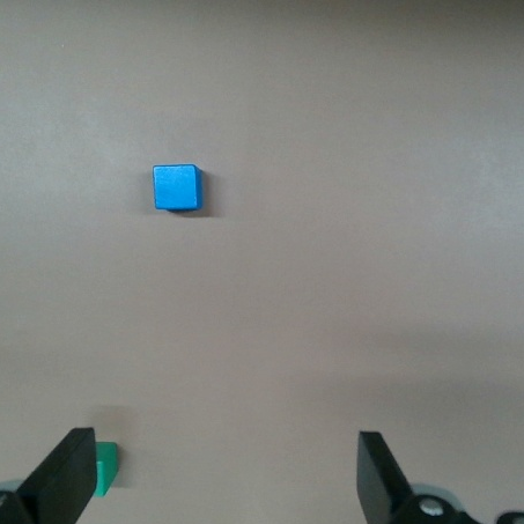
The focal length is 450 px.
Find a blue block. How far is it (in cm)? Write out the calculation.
Pixel: (177, 184)
Edges: (154, 187), (201, 187)
Apparent size = 201 - 154 = 47 px
Real size ≈ 5.4 cm
Depth = focal length · real size / apparent size = 450 · 5.4 / 47 = 51.7 cm
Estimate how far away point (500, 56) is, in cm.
53.2
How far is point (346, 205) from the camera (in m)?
0.558
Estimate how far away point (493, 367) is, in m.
0.586
